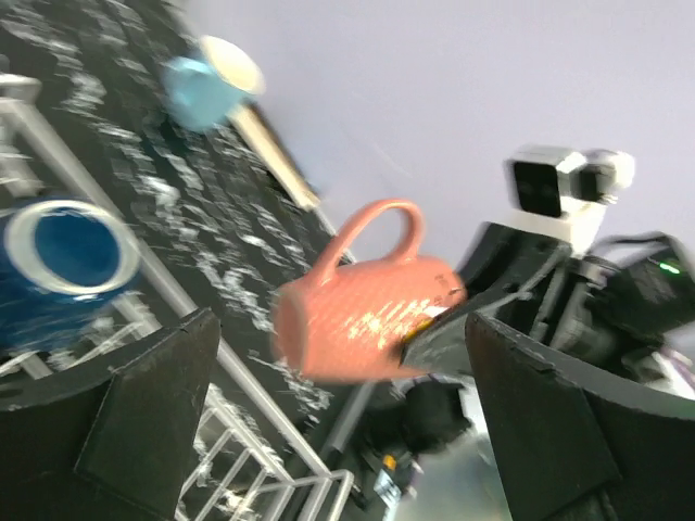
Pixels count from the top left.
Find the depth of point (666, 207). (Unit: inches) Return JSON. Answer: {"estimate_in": 25.2}
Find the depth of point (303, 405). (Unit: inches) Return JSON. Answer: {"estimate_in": 21.1}
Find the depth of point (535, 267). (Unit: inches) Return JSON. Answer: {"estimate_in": 10.0}
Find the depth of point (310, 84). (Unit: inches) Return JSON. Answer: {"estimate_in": 29.3}
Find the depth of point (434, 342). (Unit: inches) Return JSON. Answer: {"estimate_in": 9.3}
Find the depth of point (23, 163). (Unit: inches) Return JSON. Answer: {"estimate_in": 15.9}
